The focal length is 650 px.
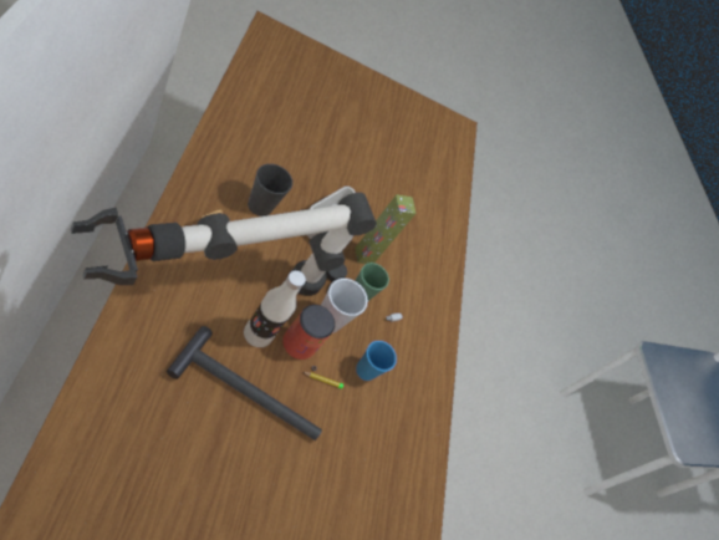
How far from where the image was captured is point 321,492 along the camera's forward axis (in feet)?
4.08

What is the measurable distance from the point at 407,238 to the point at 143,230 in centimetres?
73.4

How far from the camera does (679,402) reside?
219.8 centimetres

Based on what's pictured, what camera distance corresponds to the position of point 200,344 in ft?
4.15

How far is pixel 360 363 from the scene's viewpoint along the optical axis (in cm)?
137.9

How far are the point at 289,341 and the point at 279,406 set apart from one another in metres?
0.13

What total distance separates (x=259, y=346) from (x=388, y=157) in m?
0.70

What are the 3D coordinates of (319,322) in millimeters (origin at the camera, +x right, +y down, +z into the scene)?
(-78, 103, 1292)

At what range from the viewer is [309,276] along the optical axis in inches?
55.44

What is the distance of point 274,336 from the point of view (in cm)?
132.1

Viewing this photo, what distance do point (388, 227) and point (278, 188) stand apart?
0.27 meters

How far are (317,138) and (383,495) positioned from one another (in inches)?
35.34

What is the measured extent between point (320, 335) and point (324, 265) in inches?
5.87

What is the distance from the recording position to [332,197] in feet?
5.06

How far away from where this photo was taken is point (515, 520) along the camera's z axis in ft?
7.36

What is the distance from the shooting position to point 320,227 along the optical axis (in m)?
1.22

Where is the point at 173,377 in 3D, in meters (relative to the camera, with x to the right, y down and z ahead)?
(-0.338, 0.195, 1.232)

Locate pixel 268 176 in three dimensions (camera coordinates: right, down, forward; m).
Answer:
(-0.205, -0.212, 1.477)
